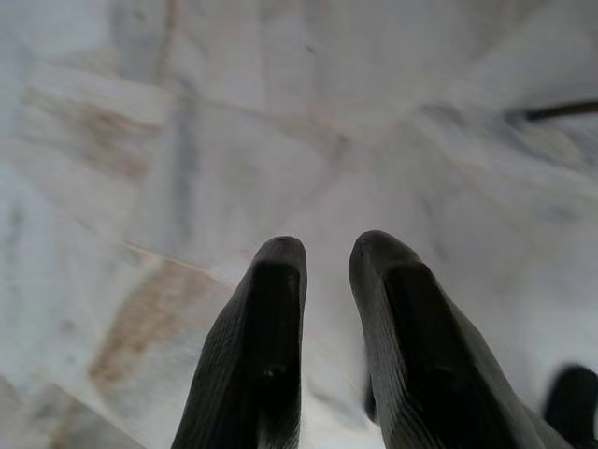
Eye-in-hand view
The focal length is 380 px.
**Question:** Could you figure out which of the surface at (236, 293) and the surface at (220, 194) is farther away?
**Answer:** the surface at (220, 194)

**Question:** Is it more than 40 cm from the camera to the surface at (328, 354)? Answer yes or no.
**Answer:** yes

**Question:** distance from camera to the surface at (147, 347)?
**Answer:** about 73.8 cm

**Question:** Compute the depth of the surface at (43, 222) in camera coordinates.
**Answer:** about 84.4 cm

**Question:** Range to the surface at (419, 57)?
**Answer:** about 82.7 cm

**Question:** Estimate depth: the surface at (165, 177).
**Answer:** about 81.2 cm

